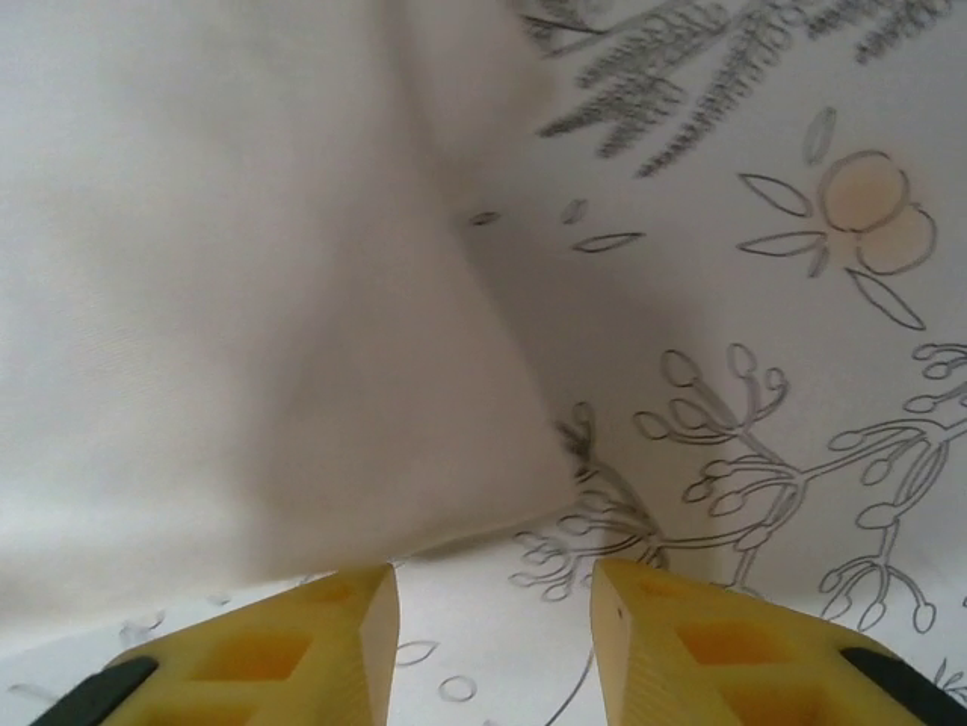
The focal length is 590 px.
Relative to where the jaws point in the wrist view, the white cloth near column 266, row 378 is 2.9 cm up.
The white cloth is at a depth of 9.4 cm.
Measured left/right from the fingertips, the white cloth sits 3.7 cm left.
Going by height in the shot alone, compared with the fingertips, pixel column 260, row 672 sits lower.
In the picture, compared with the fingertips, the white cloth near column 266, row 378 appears higher.
